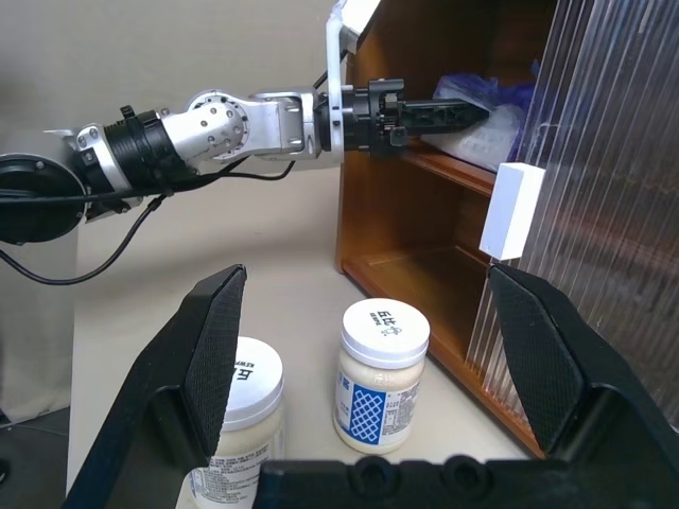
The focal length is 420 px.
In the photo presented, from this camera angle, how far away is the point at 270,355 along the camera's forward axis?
0.23 metres

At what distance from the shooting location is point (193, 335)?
76 millimetres

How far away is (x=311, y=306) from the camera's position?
0.42 metres

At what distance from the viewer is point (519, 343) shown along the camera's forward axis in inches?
3.53

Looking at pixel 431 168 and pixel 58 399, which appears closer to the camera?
pixel 431 168

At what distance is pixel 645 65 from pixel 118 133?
1.019 feet

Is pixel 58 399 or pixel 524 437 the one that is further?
pixel 58 399

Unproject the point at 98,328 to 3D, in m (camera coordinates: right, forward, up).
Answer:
(-0.212, 0.370, -0.067)

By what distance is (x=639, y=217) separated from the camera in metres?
0.20

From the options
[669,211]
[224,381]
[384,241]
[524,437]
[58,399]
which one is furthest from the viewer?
[58,399]

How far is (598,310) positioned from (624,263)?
0.03 metres

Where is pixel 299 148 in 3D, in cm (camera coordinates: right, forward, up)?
(-2.8, 33.4, 8.4)

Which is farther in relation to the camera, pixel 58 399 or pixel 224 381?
pixel 58 399

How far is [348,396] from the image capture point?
263mm

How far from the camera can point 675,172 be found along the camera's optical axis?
0.18 metres

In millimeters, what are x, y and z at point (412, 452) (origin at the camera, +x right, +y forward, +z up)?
(52, 282, -135)

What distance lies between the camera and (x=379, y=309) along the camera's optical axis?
10.66 inches

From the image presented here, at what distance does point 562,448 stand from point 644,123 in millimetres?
181

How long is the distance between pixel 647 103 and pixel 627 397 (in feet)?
0.59

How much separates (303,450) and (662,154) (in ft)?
0.85

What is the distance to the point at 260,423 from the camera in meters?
0.21

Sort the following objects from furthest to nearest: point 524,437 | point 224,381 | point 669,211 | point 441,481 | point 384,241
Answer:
point 384,241 > point 524,437 > point 669,211 > point 224,381 > point 441,481

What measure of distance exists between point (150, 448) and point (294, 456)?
0.23 meters
